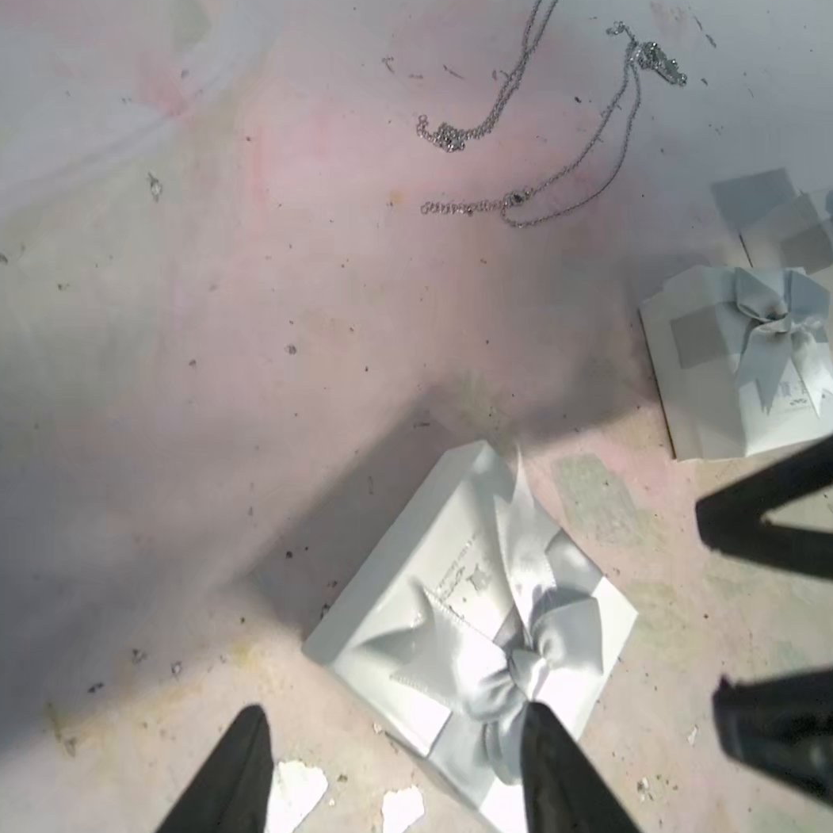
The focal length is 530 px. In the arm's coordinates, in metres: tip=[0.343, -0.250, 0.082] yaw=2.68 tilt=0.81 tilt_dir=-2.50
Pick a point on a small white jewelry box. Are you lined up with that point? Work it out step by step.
Small white jewelry box: at (416, 598)
Spot straight below the gripper: (328, 669)
Error right in the picture ≈ 0.022 m
Error up in the picture ≈ 0.014 m
Picture right, in the arm's axes = (cos(yaw), sin(yaw)) = (cos(2.68), sin(2.68)) = (-0.895, 0.445)
Picture up, in the arm's axes = (-sin(yaw), cos(yaw)) = (-0.445, -0.895)
Move = error right × picture right + error up × picture up = 0.022 × (-0.895, 0.445) + 0.014 × (-0.445, -0.895) = (-0.026, -0.003) m
Target = tip + move = (0.343, -0.250) + (-0.026, -0.003) = (0.317, -0.253) m
Distance to move = √((-0.026)² + (-0.003)²) = 0.026 m
Lined up (within 0.02 m)? 0.026 ≥ 0.02, so no
